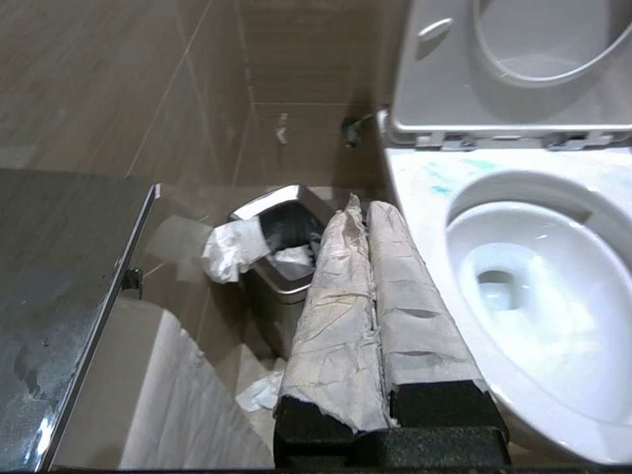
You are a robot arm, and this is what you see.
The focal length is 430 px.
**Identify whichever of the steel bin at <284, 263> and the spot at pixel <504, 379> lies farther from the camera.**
The steel bin at <284, 263>.

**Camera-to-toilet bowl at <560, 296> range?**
~68.5 centimetres.

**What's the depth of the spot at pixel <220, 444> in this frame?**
~39.4 centimetres.

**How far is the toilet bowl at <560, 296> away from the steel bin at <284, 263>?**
~46.8 centimetres.

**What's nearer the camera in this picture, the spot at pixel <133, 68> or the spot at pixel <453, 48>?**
The spot at pixel <133, 68>.

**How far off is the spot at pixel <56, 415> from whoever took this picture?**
~17.3 centimetres.

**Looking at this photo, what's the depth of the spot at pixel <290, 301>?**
~70.2 centimetres.

